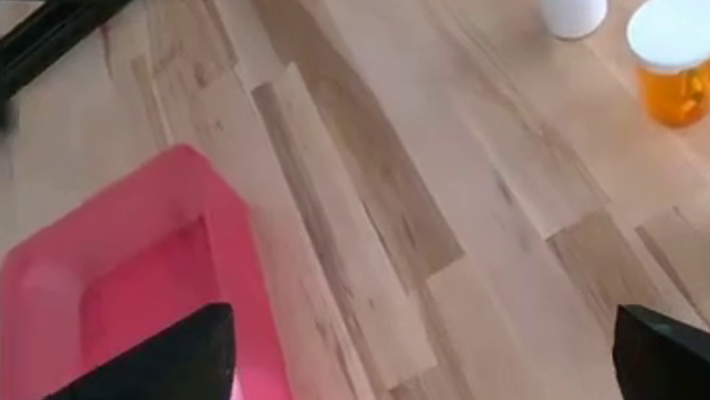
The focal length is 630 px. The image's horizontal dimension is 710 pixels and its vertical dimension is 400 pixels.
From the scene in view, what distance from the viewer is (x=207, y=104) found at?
0.552 metres

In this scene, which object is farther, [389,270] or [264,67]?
[264,67]

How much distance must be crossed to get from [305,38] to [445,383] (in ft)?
1.018

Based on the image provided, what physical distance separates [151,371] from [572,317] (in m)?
0.300

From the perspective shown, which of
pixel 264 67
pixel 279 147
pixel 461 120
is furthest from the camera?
pixel 264 67

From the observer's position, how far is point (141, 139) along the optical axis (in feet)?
1.886

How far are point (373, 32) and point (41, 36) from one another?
1.359 feet

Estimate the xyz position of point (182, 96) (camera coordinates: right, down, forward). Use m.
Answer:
(-0.154, -0.092, 0.572)

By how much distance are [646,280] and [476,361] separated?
0.333 ft

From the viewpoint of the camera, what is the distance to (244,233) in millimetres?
453

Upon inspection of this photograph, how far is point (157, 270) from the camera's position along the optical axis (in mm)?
496

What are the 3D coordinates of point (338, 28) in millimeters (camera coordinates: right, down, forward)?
(-13, -139, 517)

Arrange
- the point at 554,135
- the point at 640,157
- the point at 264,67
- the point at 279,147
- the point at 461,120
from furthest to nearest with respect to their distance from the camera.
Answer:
the point at 264,67 > the point at 279,147 > the point at 461,120 > the point at 554,135 > the point at 640,157

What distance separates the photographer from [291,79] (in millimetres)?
518

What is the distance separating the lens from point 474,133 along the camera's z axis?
16.37 inches

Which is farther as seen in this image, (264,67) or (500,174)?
(264,67)

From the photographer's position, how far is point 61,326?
508 mm

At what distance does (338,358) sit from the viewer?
0.393 metres

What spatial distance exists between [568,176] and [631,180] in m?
0.035

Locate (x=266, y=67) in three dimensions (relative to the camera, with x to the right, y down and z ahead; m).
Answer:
(-0.074, -0.111, 0.538)

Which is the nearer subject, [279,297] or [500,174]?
[500,174]

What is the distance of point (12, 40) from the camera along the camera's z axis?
2.374 ft

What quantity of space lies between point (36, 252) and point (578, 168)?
1.283 feet
